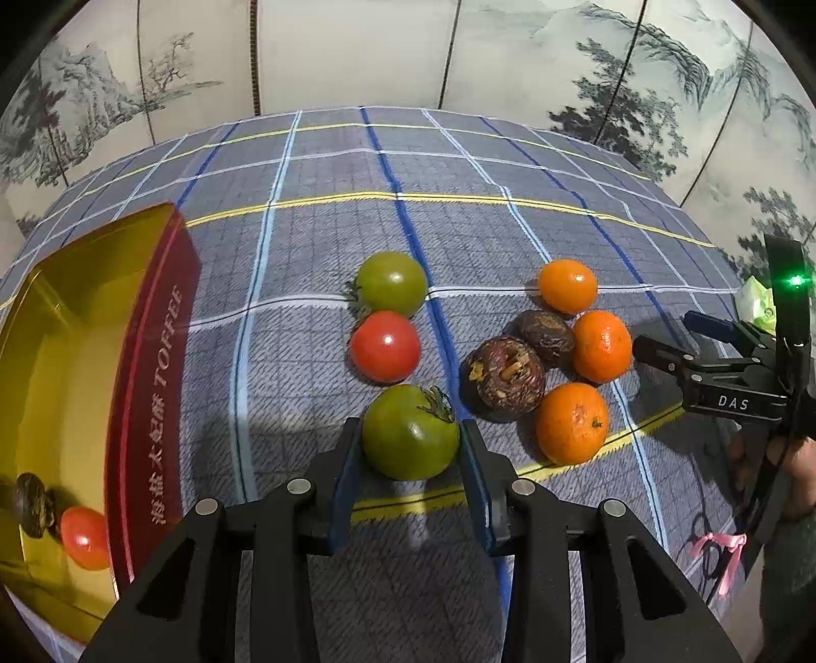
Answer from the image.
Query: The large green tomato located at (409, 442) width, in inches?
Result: 1.4 inches.
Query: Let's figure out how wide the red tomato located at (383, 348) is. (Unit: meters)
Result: 0.030 meters.
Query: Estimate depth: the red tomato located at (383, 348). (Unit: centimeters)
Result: 12.9 centimeters.
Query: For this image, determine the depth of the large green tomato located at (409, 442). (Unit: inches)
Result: 3.9 inches.
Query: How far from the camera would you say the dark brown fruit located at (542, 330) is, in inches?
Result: 5.8 inches.
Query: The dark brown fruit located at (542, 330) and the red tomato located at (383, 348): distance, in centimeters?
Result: 8.1 centimeters.
